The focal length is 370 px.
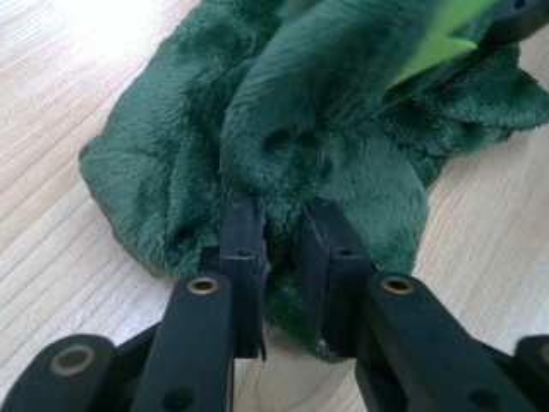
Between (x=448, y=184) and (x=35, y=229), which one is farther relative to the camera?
(x=448, y=184)

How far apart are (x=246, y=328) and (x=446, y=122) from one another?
11.2 centimetres

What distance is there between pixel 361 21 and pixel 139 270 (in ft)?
0.356

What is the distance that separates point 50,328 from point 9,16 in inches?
6.63

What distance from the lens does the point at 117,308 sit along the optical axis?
5.06 inches

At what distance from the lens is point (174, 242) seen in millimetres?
111

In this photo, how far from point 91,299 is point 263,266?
8.0cm

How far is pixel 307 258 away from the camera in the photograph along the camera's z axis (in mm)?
88

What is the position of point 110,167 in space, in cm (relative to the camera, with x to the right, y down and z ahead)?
(-5.2, -1.2, 11.4)

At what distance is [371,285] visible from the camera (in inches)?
2.85

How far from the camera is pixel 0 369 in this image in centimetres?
11.6

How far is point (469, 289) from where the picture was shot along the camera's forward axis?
5.79 inches

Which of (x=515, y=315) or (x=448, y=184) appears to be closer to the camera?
(x=515, y=315)

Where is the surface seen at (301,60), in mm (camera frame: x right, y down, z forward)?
(6, -32, 83)

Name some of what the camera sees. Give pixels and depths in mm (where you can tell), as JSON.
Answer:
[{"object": "cloth", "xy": [323, 110], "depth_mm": 94}, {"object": "tag", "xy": [440, 43]}]

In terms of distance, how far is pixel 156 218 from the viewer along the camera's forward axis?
0.113 meters

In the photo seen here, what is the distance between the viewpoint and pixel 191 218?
107 mm

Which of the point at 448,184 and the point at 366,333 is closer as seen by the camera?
the point at 366,333
